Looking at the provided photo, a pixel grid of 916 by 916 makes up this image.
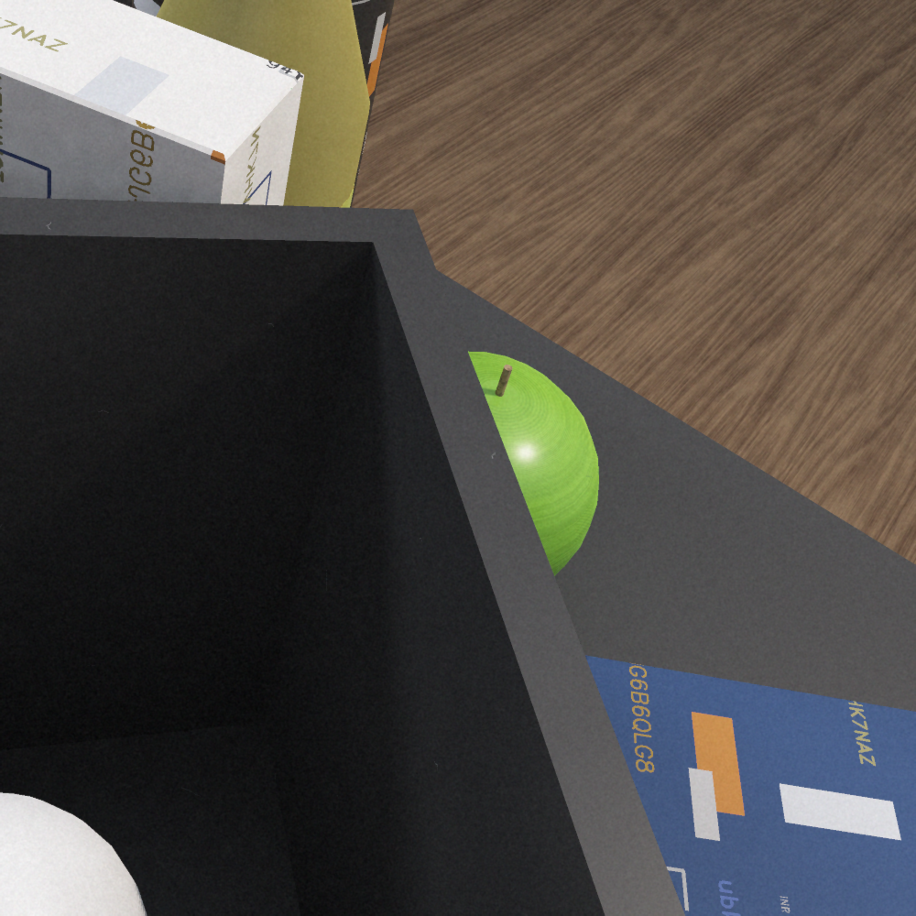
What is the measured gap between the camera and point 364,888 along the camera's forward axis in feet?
0.87

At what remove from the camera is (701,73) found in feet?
9.13

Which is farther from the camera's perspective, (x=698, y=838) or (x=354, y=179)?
(x=354, y=179)

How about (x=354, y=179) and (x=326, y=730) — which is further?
(x=354, y=179)

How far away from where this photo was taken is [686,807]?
0.30 meters

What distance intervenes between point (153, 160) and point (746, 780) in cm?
19.4

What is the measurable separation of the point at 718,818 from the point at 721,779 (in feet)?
0.04

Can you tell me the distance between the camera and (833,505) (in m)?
1.92

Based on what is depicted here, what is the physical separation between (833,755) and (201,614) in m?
0.16

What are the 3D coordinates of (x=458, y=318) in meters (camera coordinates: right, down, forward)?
(0.000, -0.055, 0.505)

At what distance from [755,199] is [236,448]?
2.34 meters

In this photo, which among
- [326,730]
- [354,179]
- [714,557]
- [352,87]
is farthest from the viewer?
[714,557]

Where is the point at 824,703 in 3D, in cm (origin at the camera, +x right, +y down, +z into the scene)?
(9.3, 6.3, 33.0)

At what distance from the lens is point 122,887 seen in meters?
0.20

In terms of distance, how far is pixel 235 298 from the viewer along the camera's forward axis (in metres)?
0.24

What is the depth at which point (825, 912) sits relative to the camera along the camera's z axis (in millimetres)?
288

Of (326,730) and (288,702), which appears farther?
(288,702)

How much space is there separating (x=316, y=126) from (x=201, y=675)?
0.14m

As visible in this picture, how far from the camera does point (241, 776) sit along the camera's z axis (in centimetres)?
34.6

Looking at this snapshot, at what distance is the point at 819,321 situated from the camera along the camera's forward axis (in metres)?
2.24

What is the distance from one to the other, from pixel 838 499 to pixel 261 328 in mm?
1787

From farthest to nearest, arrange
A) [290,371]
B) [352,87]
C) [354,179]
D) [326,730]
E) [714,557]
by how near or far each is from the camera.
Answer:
1. [714,557]
2. [354,179]
3. [352,87]
4. [326,730]
5. [290,371]

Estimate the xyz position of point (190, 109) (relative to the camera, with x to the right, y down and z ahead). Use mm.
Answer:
(-50, -66, 244)
